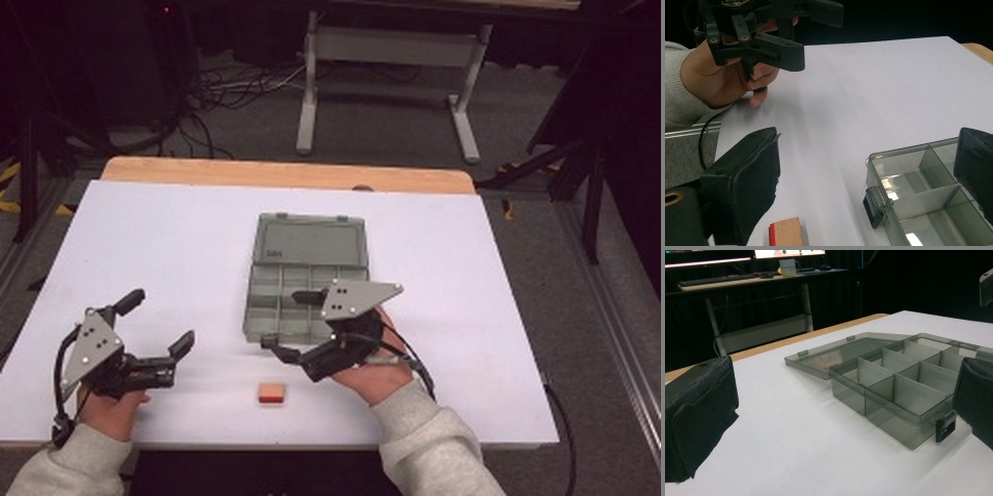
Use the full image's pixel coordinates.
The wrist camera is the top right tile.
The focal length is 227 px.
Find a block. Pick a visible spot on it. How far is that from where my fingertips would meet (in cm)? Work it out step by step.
Where the fingertips would meet: at (866, 137), depth ≈ 11.2 cm
Block: at (787, 234), depth ≈ 17.7 cm
Ahead = object depth − fingertip depth = 17.7 − 11.2 = 6.5 cm
Right of the fingertips ≈ -5.7 cm
Down from the fingertips ≈ 8.0 cm
Distance = √(ahead² + right² + down²) = √(6.5² + (-5.7)² + 8.0²) = 11.8 cm
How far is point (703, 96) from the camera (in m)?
0.265
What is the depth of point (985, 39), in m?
1.220
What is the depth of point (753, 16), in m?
0.217
